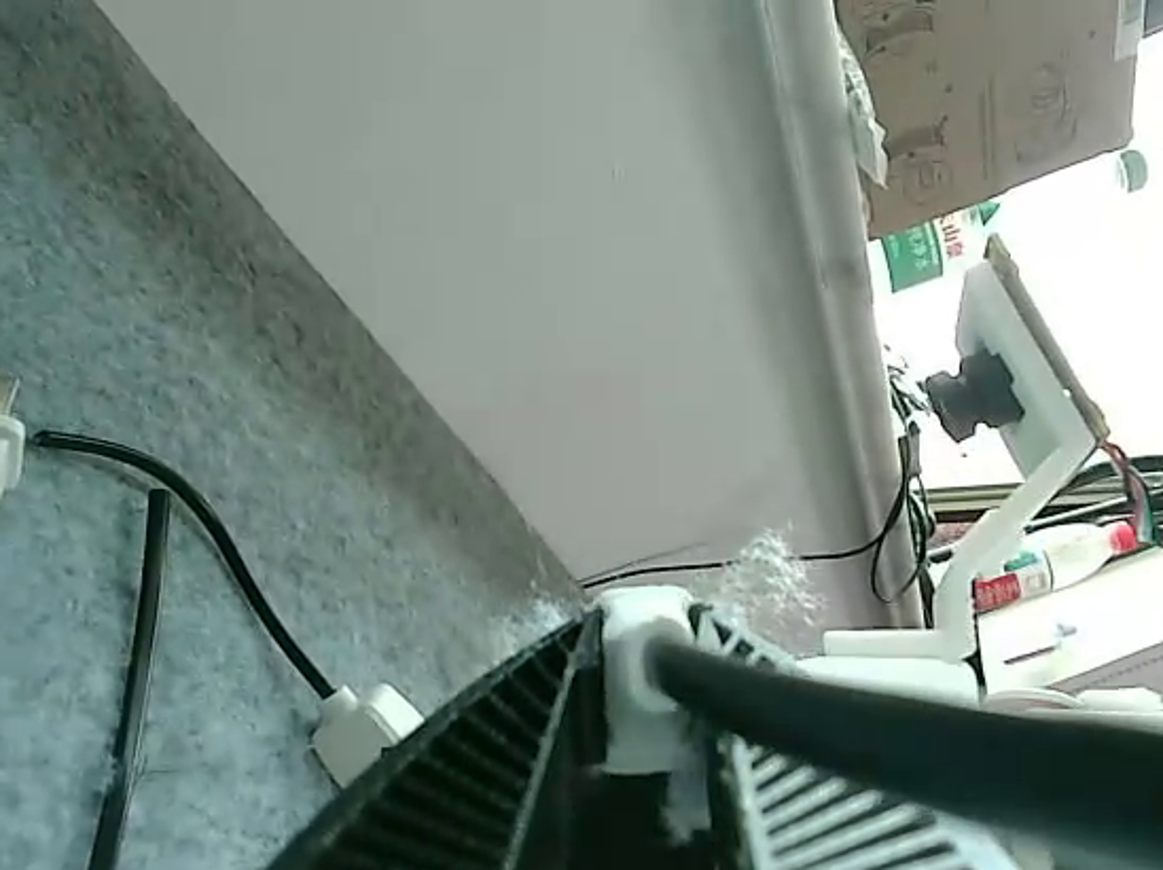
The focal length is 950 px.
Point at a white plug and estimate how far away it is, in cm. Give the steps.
Pixel: (361, 725)
Edge pixels: (318, 757), (396, 693)
Size in the image = √((396 - 318)² + (757 - 693)²) = 101 px
True size ≈ 3.3 cm
Depth = focal length × true size / size in the image = 950 × 3.3 / 101 = 31.0 cm
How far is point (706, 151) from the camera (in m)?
0.486
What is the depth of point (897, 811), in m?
0.088
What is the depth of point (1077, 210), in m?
1.452
